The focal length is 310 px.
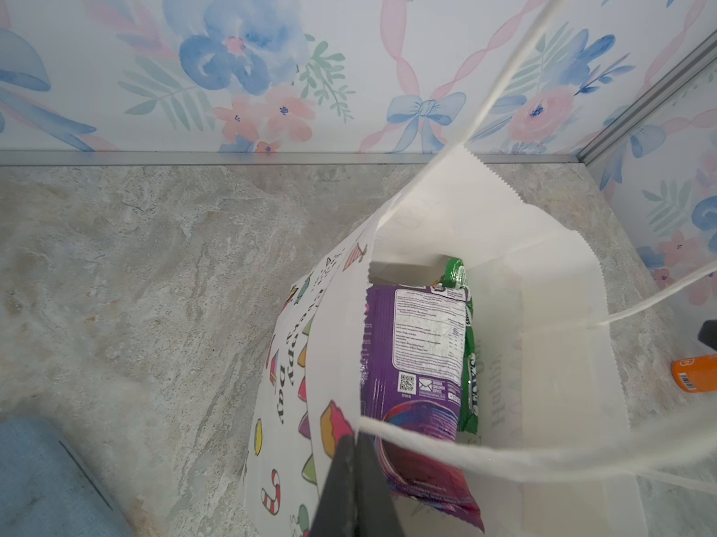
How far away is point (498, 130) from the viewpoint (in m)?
0.626

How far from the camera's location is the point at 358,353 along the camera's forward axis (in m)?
0.098

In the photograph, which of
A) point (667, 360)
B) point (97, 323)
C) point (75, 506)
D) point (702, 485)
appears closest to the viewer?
point (75, 506)

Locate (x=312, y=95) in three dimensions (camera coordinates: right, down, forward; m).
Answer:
(-0.066, -0.234, 0.447)

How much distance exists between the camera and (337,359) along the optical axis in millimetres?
106

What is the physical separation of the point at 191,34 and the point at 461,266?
14.72 inches

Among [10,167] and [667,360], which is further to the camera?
[667,360]

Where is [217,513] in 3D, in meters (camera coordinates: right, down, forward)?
(-0.135, 0.222, 0.292)

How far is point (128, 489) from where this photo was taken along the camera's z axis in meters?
0.282

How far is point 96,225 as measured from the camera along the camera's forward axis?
0.369 meters

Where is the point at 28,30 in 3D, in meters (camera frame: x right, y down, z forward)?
(-0.324, -0.220, 0.306)

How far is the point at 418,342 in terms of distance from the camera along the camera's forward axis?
0.676 feet

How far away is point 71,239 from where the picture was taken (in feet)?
1.168

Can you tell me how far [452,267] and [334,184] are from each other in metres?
0.291

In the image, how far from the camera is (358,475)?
0.071 metres

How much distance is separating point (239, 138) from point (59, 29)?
20.3cm

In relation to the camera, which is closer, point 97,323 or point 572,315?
point 572,315

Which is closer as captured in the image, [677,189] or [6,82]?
[6,82]

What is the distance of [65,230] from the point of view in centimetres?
35.7

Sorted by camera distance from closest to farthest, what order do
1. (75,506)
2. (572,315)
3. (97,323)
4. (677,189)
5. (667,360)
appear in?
(572,315) → (75,506) → (97,323) → (667,360) → (677,189)

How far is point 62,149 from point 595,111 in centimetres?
95.3

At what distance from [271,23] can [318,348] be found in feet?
1.263

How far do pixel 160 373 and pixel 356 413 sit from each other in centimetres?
32.3
